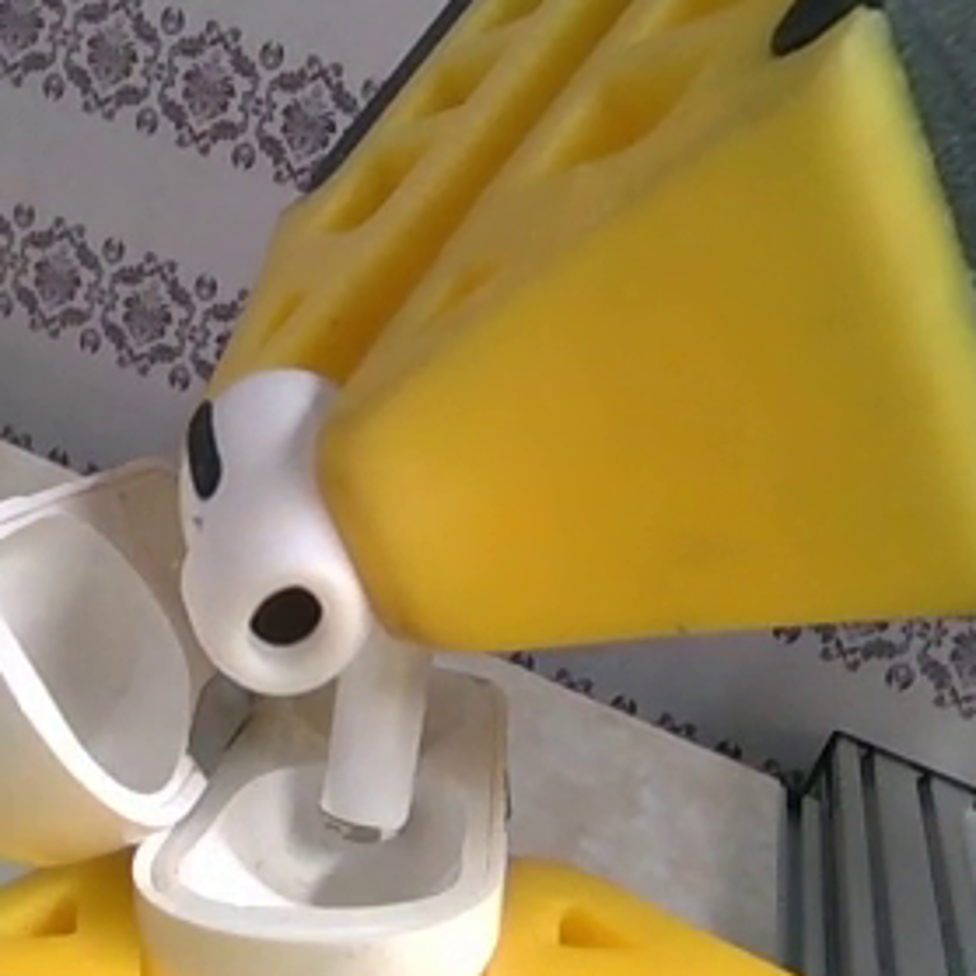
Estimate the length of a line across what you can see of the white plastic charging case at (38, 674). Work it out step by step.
Real size ≈ 2.1 cm
Opposite edges: (7, 501), (72, 859)
Size in the image = √((72 − 7)² + (859 − 501)²) = 364 px
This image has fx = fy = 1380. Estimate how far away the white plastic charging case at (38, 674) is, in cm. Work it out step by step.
Depth = focal length × real size ÷ size in the image = 1380 × 2.1 ÷ 364 = 8.0 cm
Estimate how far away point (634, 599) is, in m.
0.079
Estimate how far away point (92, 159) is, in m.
0.774
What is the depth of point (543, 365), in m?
0.075
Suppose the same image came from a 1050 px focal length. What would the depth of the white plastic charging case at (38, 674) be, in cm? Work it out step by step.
Depth = focal length × real size ÷ size in the image = 1050 × 2.1 ÷ 364 = 6.1 cm
